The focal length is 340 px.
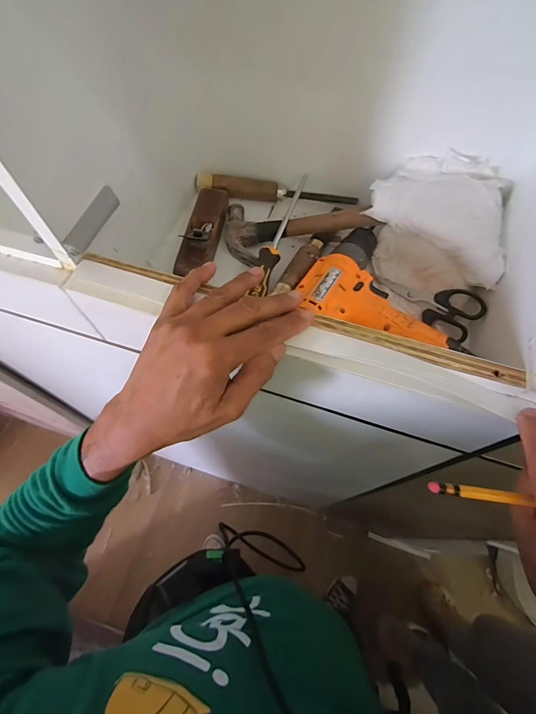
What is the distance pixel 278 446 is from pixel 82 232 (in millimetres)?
1239

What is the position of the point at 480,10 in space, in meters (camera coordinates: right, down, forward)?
(0.218, -0.356, 0.347)

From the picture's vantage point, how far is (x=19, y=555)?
0.299m

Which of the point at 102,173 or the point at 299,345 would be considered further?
the point at 102,173

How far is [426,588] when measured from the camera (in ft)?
3.880

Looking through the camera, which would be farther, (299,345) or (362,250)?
(362,250)

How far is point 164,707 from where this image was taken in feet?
0.711

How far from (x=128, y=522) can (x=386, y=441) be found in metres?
1.052

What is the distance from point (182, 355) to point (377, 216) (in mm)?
302

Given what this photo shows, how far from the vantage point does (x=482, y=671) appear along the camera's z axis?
2.818ft

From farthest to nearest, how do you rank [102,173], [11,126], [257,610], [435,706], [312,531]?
[312,531] → [435,706] → [257,610] → [102,173] → [11,126]

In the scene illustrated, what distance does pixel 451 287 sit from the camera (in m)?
0.393

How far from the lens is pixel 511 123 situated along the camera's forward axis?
1.203ft

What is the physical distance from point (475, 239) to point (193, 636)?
18.49 inches

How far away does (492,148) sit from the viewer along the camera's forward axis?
38.7 centimetres

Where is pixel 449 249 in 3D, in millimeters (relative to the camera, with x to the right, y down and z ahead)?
(203, -121, 379)

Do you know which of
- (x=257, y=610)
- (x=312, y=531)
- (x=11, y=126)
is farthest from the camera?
(x=312, y=531)

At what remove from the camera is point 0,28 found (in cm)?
21.8

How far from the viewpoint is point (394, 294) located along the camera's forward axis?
1.368 feet

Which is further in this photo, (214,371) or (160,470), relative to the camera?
(160,470)

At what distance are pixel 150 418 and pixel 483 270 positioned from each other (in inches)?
14.44

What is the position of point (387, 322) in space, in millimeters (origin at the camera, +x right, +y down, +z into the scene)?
(125, -36, 354)

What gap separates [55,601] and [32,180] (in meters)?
0.341
